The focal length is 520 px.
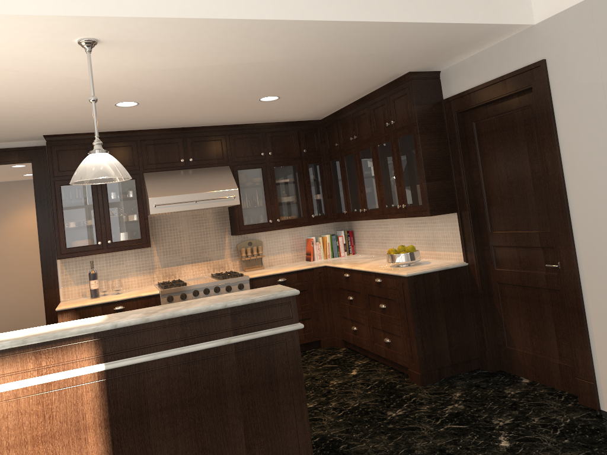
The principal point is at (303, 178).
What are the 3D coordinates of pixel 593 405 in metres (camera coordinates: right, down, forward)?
(1.89, 1.48, 3.41)

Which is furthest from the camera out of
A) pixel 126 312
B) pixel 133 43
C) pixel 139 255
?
pixel 139 255

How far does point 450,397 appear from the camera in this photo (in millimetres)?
3901

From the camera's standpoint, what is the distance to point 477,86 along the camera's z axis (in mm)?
4161

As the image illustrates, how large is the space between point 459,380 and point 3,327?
725 cm

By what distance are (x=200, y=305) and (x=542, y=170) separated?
258cm

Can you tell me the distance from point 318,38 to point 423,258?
2.68 m

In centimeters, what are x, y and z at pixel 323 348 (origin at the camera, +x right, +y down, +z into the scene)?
(22, 186, 573)

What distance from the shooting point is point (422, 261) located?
492cm

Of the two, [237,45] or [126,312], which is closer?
[126,312]

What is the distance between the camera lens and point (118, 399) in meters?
2.52

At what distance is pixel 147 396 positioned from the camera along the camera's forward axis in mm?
2564

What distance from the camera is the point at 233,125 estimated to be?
595 cm

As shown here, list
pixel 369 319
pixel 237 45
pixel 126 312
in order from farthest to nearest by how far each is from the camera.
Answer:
1. pixel 369 319
2. pixel 237 45
3. pixel 126 312

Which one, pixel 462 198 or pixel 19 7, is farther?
pixel 462 198

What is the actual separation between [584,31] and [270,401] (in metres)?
2.88

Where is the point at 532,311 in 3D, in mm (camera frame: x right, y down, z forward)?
(1746, 1021, 3989)

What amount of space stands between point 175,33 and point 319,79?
1666 mm

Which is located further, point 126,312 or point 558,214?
point 558,214

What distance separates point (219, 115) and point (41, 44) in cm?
257

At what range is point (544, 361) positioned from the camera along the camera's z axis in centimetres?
391

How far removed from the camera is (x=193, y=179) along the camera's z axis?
561 centimetres

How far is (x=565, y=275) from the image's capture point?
3550 millimetres
